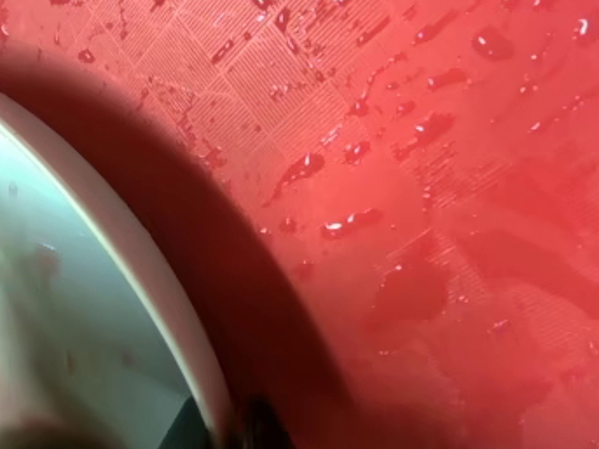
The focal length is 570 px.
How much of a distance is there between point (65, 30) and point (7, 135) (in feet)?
0.076

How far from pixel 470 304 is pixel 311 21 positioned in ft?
0.147

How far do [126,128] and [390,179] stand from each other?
47mm

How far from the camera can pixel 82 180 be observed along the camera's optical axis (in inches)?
3.63

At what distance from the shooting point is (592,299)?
0.075m

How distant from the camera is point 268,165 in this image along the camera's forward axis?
88mm

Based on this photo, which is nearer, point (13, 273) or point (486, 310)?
point (486, 310)

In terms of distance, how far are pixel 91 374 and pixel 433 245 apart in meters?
0.070

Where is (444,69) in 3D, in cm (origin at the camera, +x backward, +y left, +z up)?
(-7.5, -1.8, 2.0)

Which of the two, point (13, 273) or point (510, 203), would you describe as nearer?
point (510, 203)

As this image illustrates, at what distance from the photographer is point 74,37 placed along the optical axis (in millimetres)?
96

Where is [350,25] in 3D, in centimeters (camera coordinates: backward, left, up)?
(-7.8, -0.7, 2.7)

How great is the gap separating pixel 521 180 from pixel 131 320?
2.64 inches

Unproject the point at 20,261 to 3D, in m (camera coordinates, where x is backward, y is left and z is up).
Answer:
(-0.108, 0.056, -0.007)

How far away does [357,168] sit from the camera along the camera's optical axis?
0.083m

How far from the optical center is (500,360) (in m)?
0.082

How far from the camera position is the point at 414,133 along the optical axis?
0.078 m

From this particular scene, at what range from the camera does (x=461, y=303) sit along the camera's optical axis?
8.2 centimetres

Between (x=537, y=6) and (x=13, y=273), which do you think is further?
(x=13, y=273)

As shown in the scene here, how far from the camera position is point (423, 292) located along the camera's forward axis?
0.083 m

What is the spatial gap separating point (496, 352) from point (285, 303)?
0.104 ft
